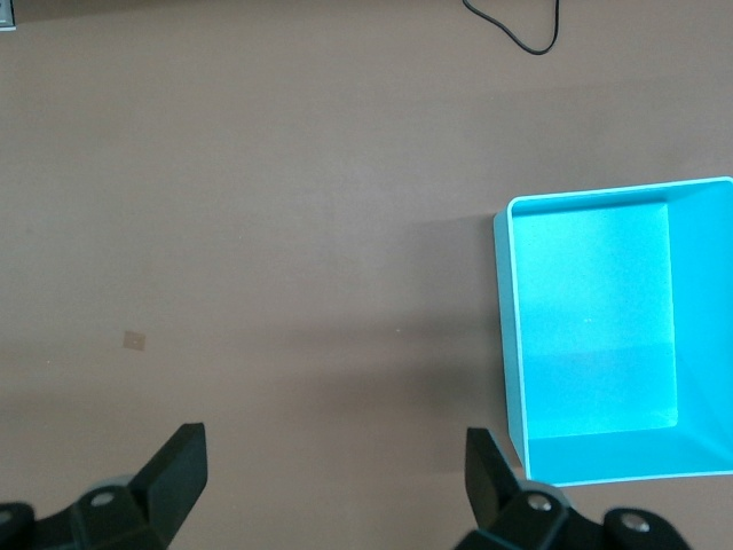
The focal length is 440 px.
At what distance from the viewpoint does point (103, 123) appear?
1.879 ft

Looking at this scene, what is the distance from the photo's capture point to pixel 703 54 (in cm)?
54.7

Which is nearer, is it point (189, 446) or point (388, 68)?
point (189, 446)

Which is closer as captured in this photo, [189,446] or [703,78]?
[189,446]

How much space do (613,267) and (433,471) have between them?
1.157ft

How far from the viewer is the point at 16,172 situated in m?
0.579

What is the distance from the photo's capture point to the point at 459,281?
57.0cm

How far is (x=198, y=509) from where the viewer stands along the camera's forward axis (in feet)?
1.956

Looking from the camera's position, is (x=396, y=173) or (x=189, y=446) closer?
(x=189, y=446)

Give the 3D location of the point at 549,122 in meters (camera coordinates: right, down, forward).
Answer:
(0.227, -0.196, 0.557)

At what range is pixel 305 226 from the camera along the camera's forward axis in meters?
0.572

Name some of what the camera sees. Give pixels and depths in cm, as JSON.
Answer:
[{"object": "bin", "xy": [504, 332], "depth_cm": 55.3}]

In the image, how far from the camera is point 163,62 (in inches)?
22.30

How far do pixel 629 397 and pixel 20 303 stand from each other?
81.6 centimetres

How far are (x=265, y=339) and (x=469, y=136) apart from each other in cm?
37.0

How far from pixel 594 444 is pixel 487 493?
525 mm

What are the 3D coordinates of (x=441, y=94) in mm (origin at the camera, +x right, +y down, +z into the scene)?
(91, -231, 559)

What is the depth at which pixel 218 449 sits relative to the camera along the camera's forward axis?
1.938 ft
